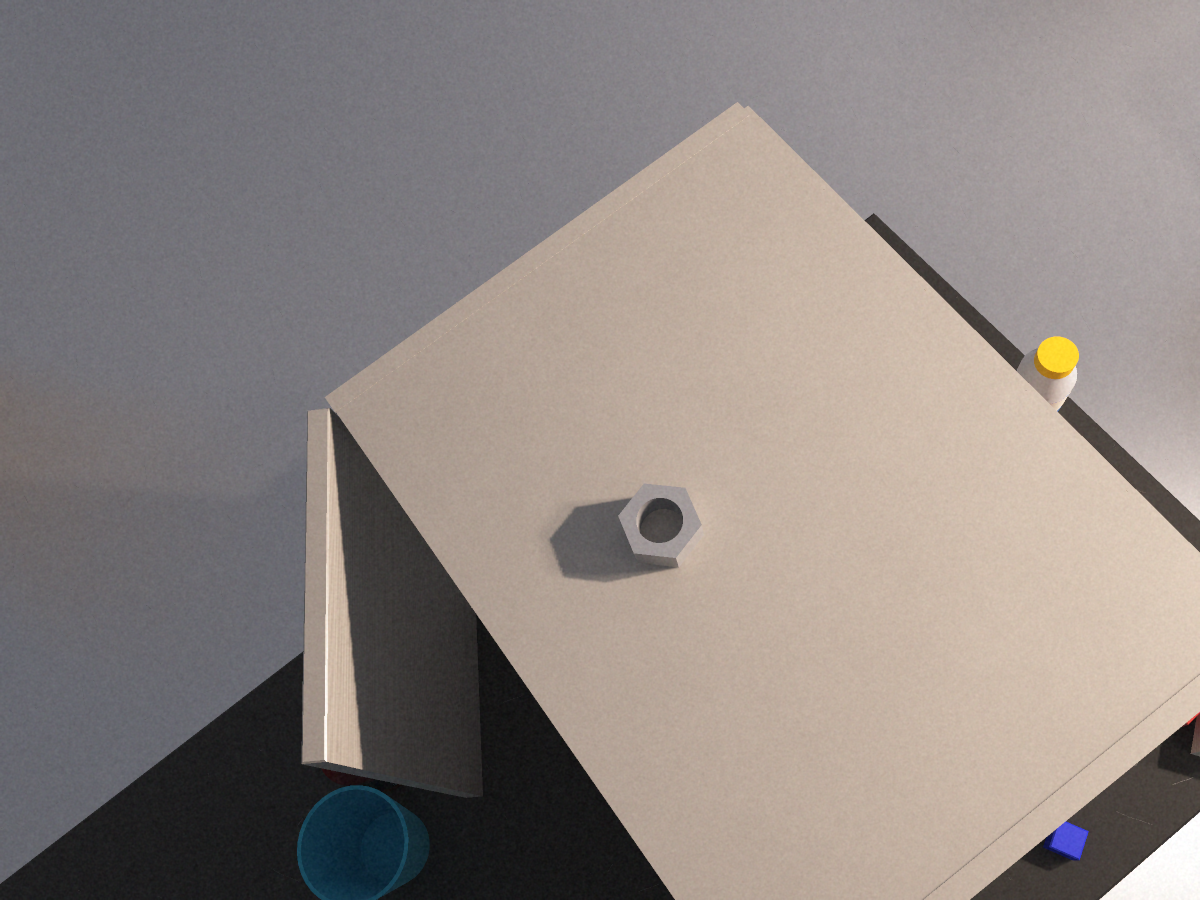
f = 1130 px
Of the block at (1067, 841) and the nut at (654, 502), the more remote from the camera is the block.
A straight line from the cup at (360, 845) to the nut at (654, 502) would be 483 mm long.
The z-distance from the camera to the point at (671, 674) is 586 mm.
